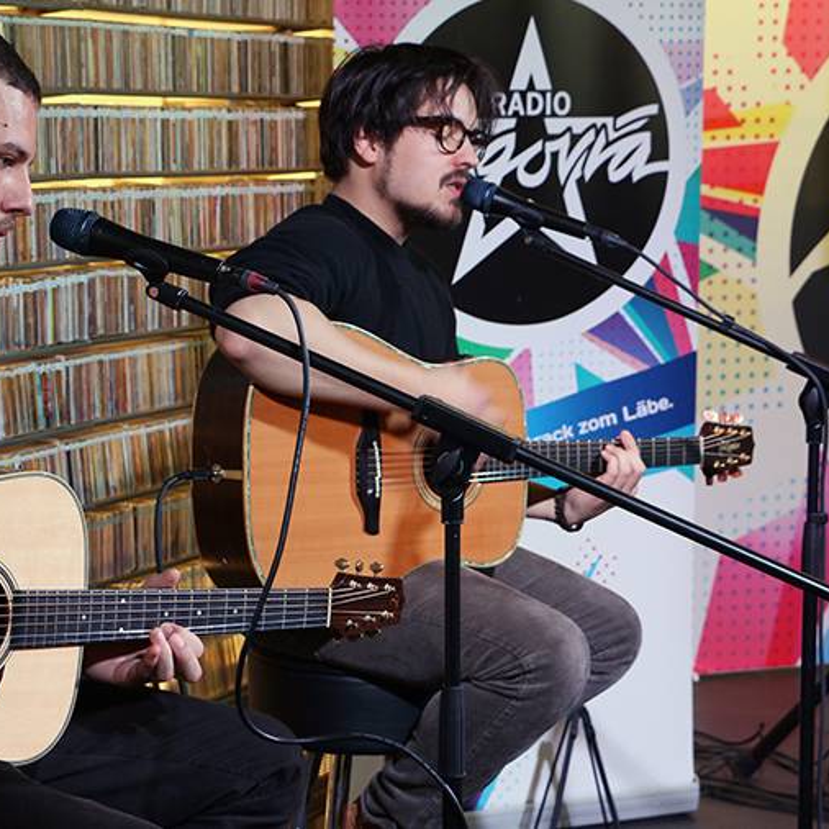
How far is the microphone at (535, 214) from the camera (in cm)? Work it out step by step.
Edge pixels: (467, 181), (626, 248)
Real size across the view ≈ 27.5 cm
Size in the image = √((626 − 467)² + (248 − 181)²) = 173 px
Focal length ≈ 1710 px
Distance = focal length × real size / size in the image = 1710 × 27.5 / 173 = 271.8 cm
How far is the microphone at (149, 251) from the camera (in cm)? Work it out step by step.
Edge pixels: (56, 212), (270, 293)
Real size across the view ≈ 28.0 cm
Size in the image = √((270 − 56)² + (293 − 212)²) = 229 px
Distance = focal length × real size / size in the image = 1710 × 28.0 / 229 = 209.1 cm
